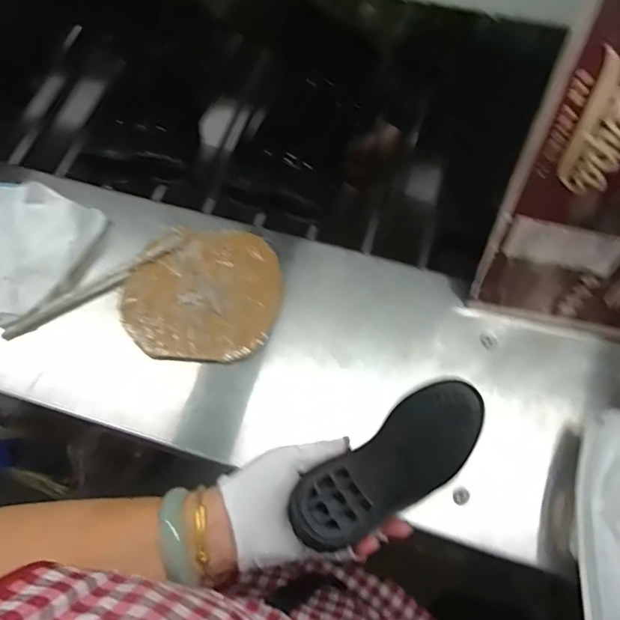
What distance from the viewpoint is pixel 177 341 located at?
487 millimetres

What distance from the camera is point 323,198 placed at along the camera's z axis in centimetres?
59.0

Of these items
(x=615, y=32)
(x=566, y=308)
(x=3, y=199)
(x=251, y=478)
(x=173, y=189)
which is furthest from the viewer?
(x=173, y=189)

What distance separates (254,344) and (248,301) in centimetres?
4.4

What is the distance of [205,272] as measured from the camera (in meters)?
0.509

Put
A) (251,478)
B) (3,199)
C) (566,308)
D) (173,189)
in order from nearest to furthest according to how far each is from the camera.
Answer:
1. (251,478)
2. (566,308)
3. (3,199)
4. (173,189)

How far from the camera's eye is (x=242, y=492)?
367mm

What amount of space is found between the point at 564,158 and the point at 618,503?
26.4cm

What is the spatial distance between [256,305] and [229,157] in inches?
8.51

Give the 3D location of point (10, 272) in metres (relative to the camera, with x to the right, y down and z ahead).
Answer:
(-0.296, -0.037, 0.500)

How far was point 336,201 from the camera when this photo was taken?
0.582 metres

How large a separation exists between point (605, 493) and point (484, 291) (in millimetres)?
192

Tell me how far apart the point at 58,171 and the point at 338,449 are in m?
0.490

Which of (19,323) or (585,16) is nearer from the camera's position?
(585,16)

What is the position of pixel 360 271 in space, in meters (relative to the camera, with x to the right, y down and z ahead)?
(0.052, -0.040, 0.525)

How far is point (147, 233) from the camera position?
56.8cm

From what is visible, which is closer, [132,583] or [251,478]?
[132,583]

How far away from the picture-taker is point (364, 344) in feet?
1.639

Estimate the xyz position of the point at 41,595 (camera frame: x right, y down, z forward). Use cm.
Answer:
(-12.7, 13.6, 24.0)

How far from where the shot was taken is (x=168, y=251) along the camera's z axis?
0.522 m

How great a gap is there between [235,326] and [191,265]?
0.268ft

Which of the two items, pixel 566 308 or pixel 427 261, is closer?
pixel 566 308

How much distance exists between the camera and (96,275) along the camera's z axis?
0.545 metres
